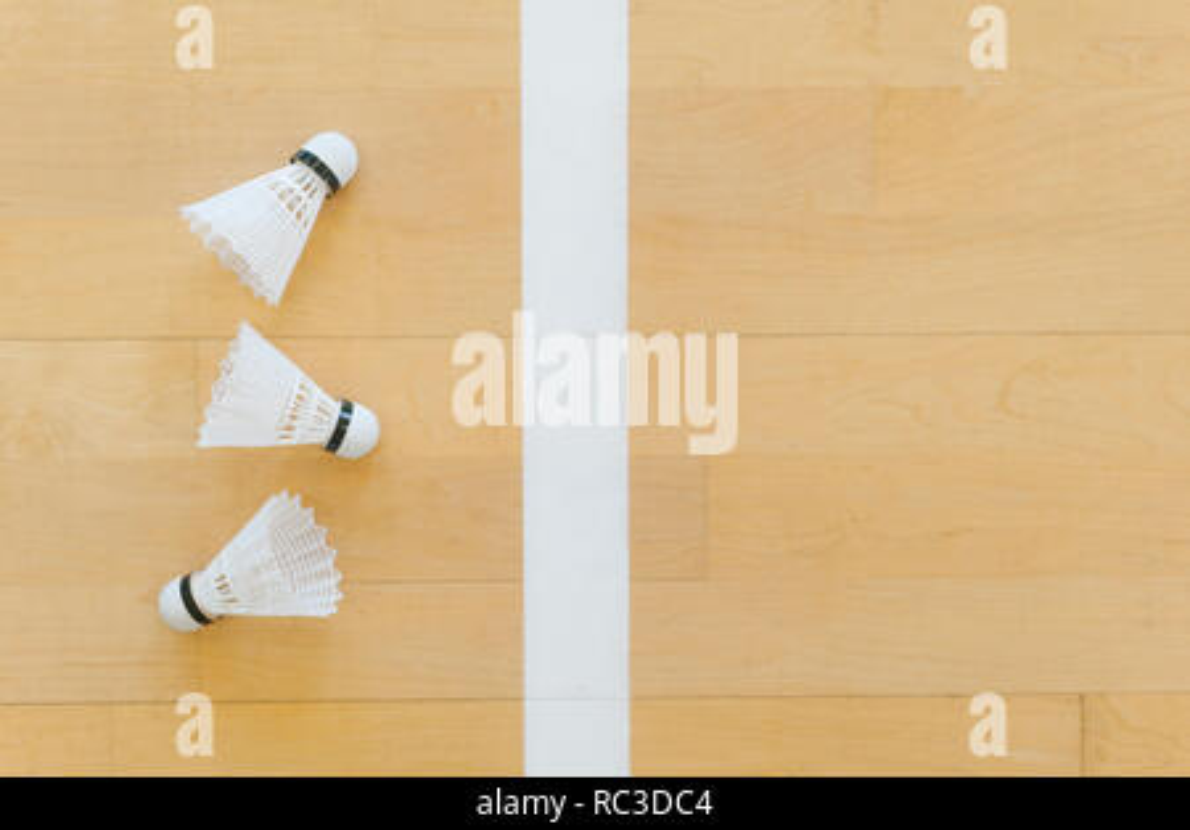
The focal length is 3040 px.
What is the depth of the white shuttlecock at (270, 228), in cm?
155.2
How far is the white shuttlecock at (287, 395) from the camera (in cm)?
154.4
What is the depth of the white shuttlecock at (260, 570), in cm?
155.0
